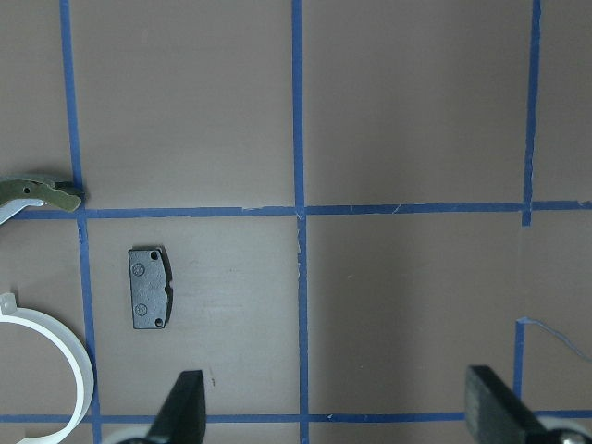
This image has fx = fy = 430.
lens-to-pixel x=166, y=325 distance	48 centimeters
estimated 3D distance, pixel x=442, y=226 to pixel x=166, y=325	32 centimeters
camera-to-pixel x=68, y=183 distance	45 centimeters
pixel x=471, y=95 camera distance	45 centimeters
depth reading for pixel x=85, y=267	47 centimeters
